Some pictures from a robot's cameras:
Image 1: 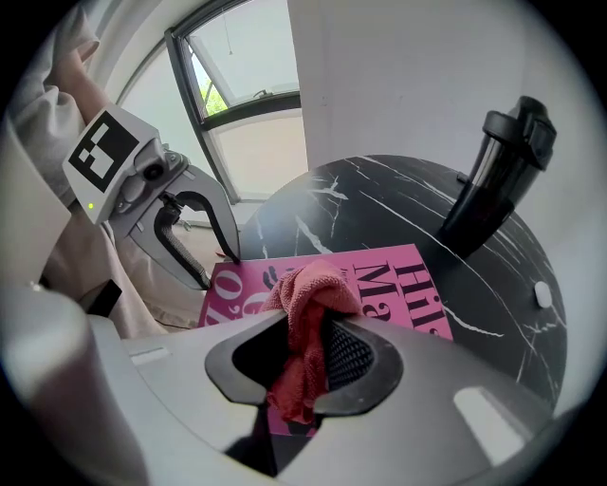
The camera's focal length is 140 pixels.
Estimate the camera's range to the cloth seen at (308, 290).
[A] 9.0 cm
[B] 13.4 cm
[A]

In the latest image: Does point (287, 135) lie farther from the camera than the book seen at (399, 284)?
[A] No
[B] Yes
[B]

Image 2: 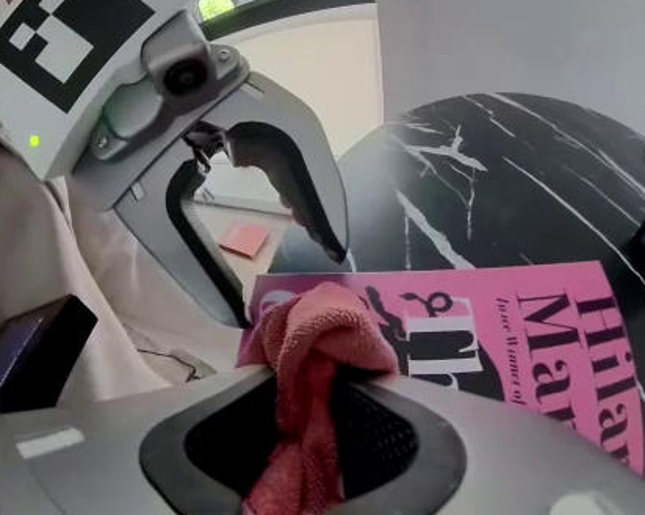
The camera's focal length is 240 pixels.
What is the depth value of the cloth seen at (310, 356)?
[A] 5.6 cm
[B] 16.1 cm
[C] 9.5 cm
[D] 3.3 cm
[C]

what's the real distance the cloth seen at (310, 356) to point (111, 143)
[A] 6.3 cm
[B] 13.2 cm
[B]

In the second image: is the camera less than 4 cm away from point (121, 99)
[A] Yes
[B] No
[B]

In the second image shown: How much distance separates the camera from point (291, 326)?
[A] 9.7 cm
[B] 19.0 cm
[A]

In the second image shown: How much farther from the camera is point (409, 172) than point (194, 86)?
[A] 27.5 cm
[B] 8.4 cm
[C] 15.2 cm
[C]

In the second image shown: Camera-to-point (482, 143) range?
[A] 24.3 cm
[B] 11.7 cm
[A]

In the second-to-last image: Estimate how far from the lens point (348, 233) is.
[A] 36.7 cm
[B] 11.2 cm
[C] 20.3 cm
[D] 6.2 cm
[C]

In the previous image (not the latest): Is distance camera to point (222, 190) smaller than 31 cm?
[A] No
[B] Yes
[B]

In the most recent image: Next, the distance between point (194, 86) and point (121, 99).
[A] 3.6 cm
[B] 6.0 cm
[A]

